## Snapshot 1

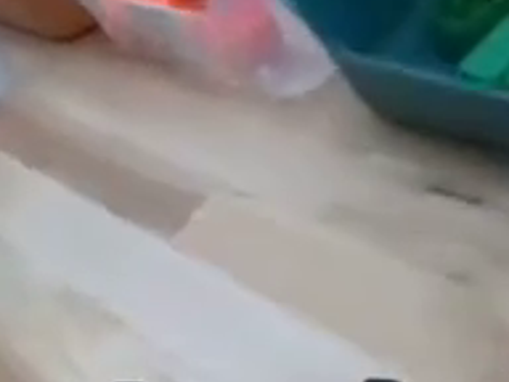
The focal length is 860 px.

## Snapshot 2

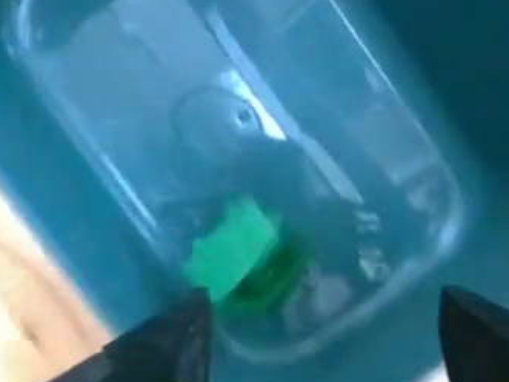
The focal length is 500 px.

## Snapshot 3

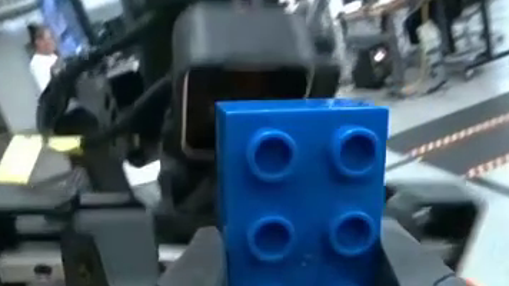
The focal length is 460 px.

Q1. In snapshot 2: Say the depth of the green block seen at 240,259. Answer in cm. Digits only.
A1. 19.4

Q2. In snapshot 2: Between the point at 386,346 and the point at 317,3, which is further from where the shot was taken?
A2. point at 317,3

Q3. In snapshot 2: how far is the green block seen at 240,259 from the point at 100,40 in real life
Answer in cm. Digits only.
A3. 9.9

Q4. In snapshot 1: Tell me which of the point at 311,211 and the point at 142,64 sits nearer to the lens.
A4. point at 311,211

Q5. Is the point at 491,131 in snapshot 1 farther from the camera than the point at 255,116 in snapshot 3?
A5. yes

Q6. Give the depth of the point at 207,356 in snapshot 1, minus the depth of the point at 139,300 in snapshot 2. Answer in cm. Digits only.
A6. 21.3

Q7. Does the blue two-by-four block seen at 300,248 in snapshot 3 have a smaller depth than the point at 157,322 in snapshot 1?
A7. yes

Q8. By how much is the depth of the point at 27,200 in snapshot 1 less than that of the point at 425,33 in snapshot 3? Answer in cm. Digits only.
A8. 434.0

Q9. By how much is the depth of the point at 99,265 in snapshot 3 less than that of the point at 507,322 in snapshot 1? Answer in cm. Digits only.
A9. 18.4

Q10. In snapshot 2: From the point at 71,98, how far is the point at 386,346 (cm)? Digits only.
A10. 14.7

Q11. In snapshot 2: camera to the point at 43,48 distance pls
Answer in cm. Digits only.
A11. 19.1

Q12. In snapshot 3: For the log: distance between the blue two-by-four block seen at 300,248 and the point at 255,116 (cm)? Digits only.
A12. 2.6

